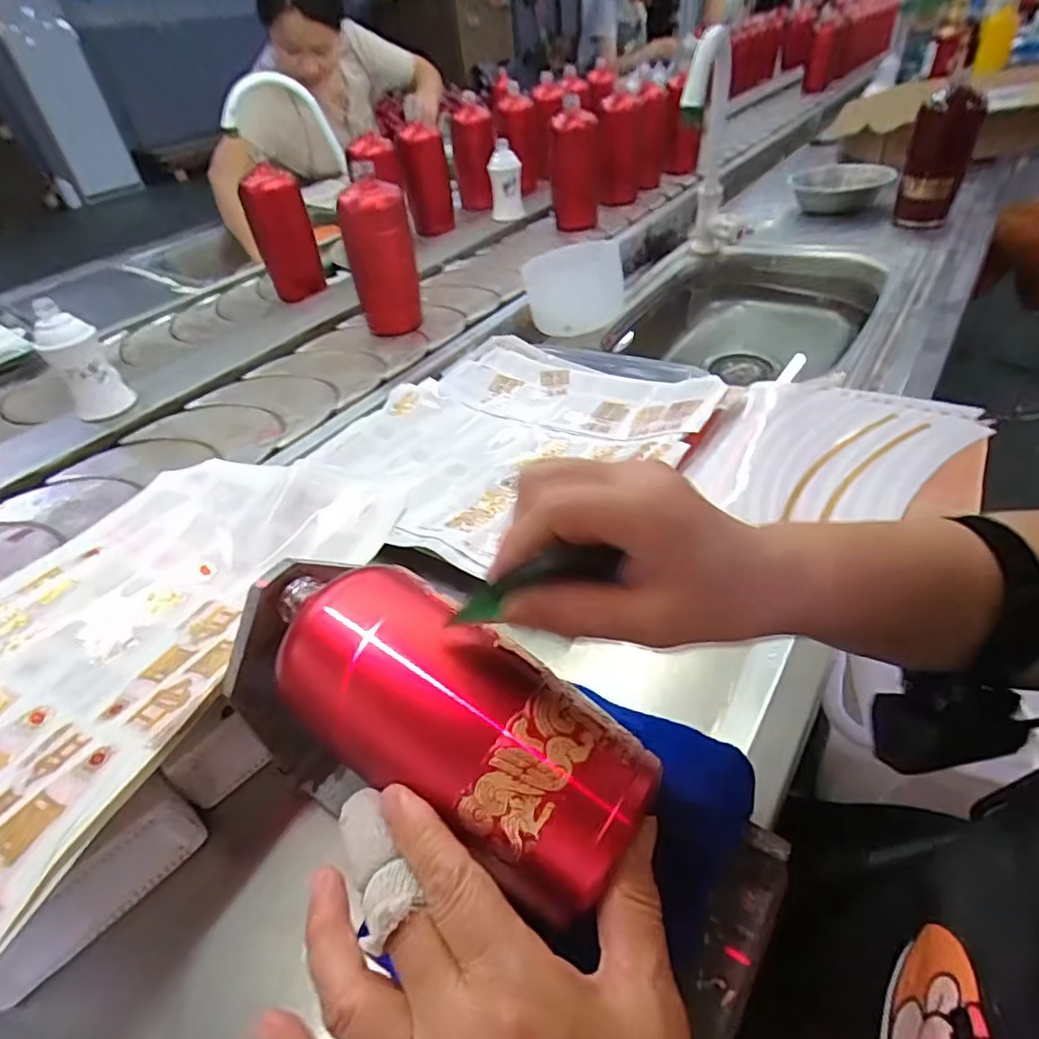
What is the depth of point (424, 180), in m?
1.100
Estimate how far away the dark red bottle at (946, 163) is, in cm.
92.7
